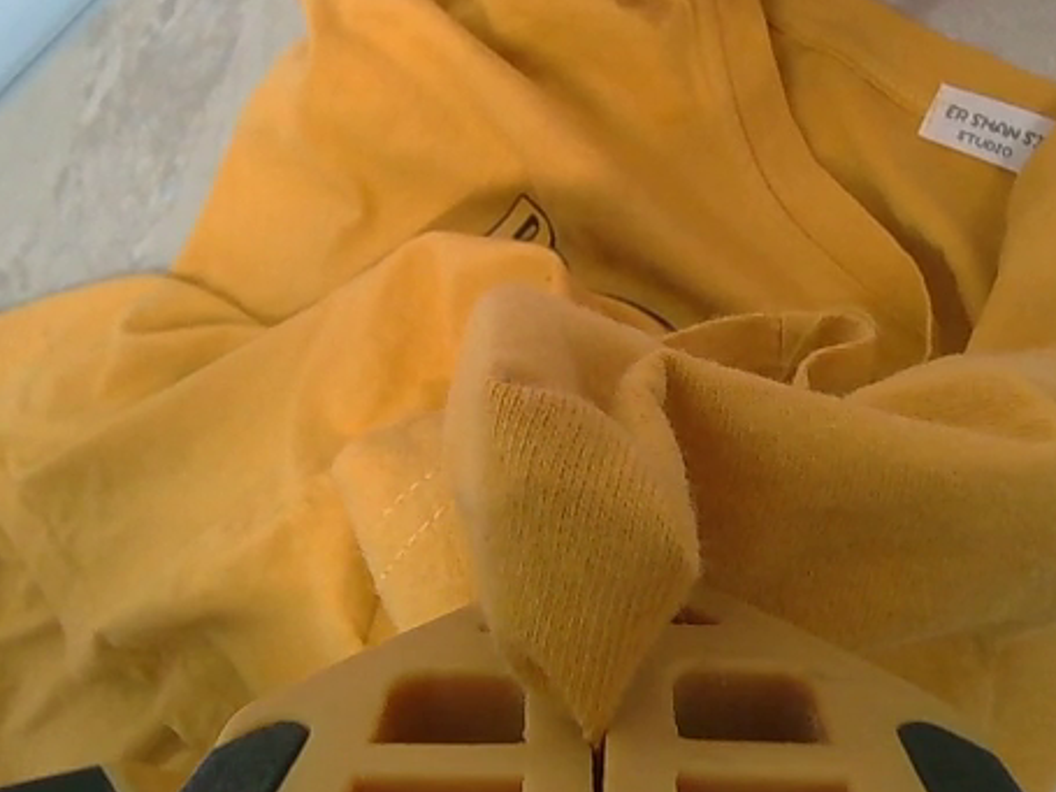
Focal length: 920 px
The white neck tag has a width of 1.7 cm.
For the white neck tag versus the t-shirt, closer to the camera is the white neck tag.
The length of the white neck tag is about 3.1 cm.
